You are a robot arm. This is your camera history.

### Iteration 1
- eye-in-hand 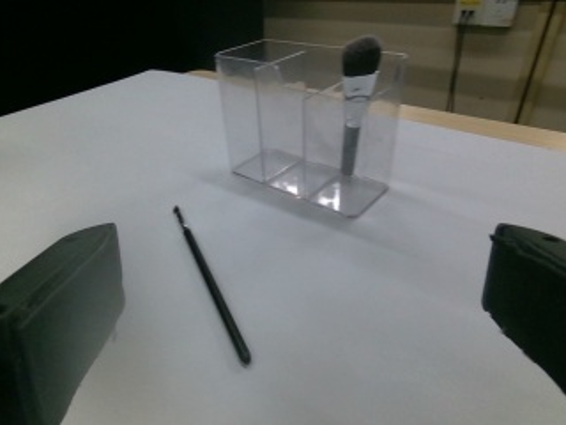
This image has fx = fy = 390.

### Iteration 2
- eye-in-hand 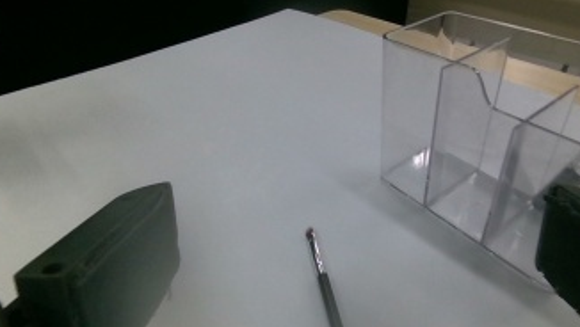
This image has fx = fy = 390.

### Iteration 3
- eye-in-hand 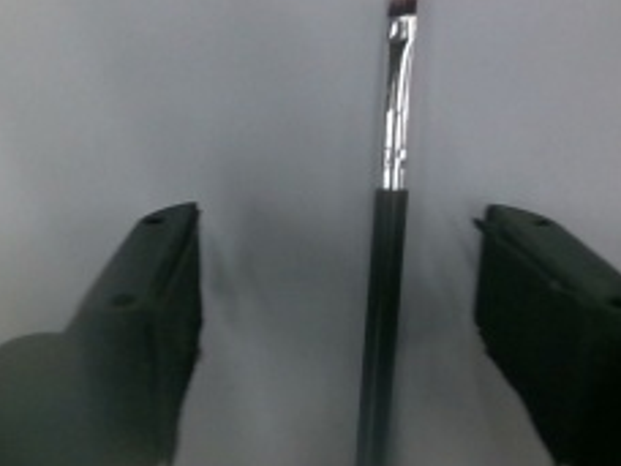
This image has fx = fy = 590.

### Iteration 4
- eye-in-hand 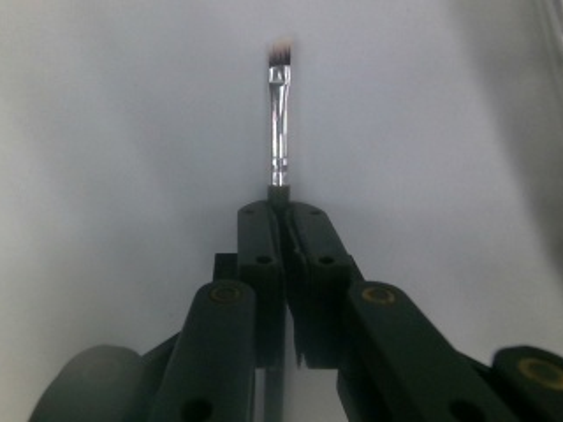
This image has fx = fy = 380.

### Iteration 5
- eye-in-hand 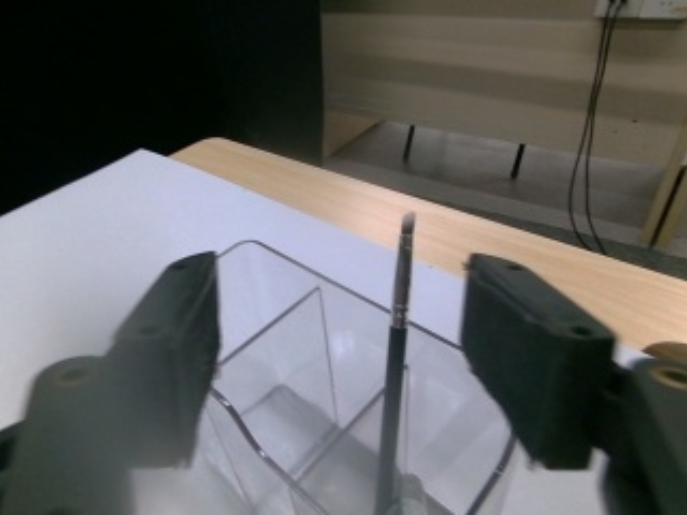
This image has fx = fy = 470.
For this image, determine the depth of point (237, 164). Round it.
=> It's roughly 53 cm from the lens.
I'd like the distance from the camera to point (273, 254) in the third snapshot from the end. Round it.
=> Looks like 11 cm.
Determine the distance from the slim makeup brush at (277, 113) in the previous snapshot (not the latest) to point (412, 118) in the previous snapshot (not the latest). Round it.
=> They're about 4 cm apart.
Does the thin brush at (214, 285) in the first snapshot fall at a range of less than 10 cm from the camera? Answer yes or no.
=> no
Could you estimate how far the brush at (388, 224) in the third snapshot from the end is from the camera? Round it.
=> The depth is 11 cm.
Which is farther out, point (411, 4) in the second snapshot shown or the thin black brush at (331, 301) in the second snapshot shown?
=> Probably point (411, 4) in the second snapshot shown.
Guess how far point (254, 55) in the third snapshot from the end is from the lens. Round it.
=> I'd estimate 11 cm.
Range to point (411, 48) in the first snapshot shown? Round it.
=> Depth: 140 cm.
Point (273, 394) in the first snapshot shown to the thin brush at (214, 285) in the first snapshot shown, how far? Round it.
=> approx 7 cm
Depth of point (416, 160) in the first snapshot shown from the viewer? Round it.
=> Looks like 34 cm.
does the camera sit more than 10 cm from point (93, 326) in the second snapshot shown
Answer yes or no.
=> no
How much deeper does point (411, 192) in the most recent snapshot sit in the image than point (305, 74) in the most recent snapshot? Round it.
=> Depth difference is 53 cm.
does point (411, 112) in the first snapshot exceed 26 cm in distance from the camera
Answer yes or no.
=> yes
